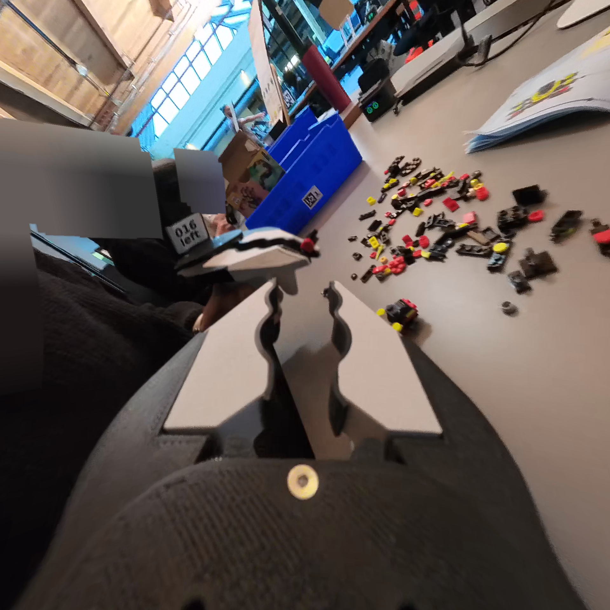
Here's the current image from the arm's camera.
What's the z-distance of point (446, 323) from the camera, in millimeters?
~194 millimeters

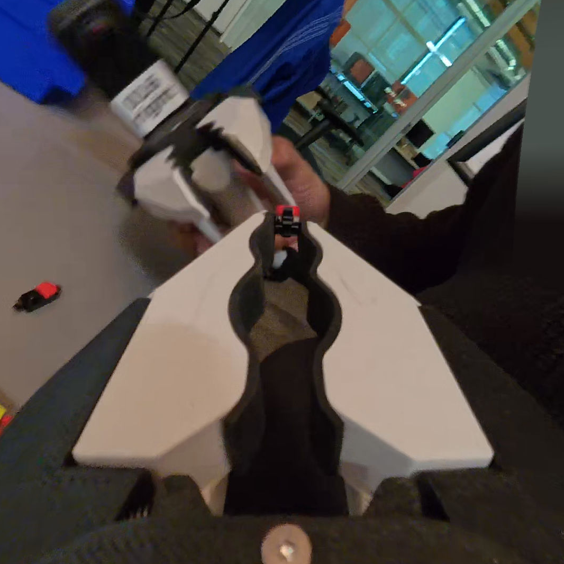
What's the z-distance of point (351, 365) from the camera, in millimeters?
~80 millimeters

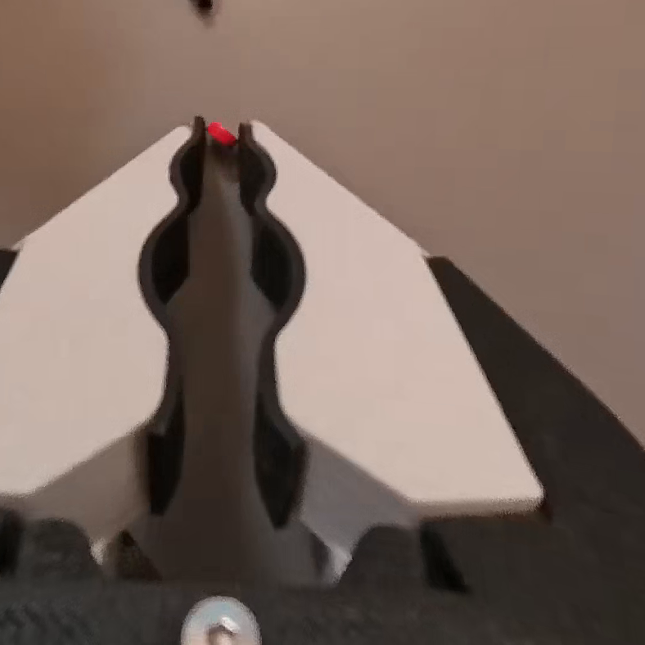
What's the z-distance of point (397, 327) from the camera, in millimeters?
~87 millimeters

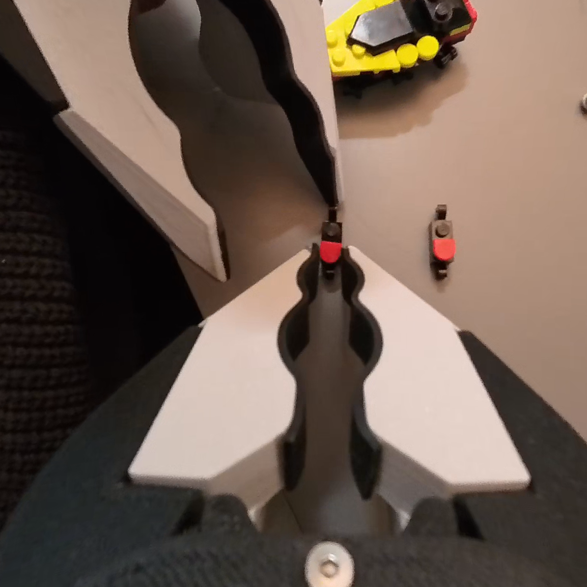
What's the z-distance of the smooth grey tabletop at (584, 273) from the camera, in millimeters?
~149 millimeters

